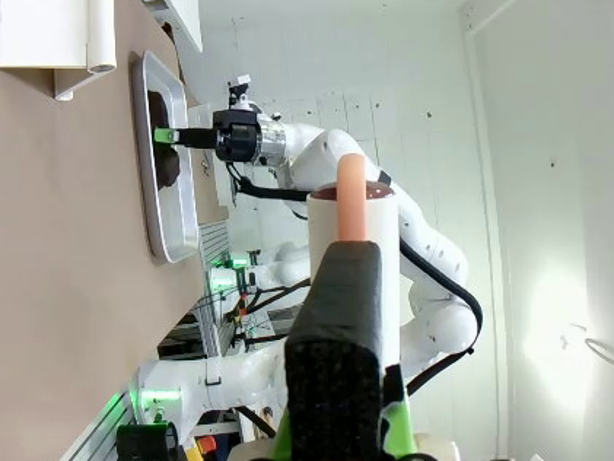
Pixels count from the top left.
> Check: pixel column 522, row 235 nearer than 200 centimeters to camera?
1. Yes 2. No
2
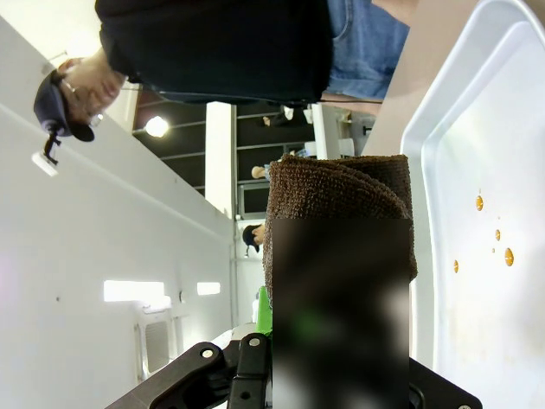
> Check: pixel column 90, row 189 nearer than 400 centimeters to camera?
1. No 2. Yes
2
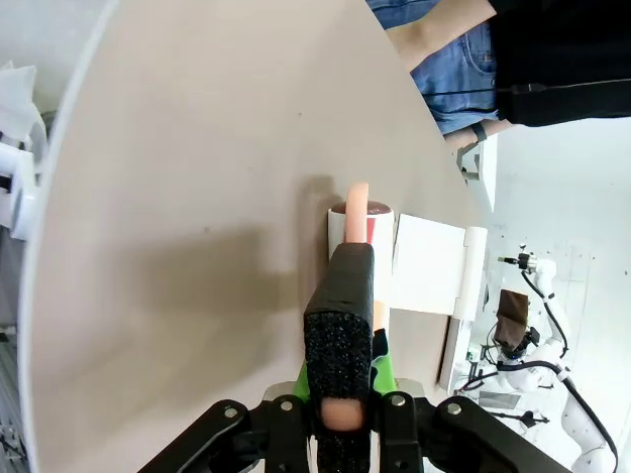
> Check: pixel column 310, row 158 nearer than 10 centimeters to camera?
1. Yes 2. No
2
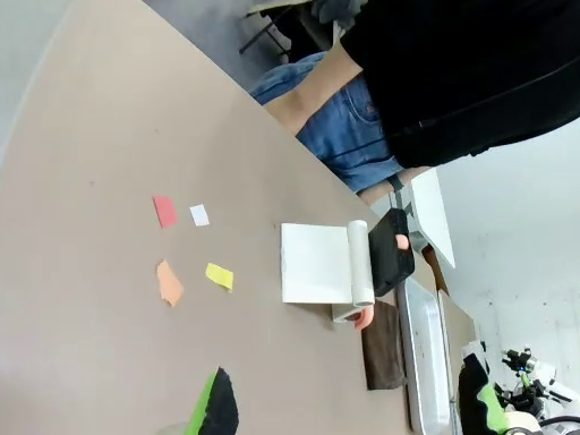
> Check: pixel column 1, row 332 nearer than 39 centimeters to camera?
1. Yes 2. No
1
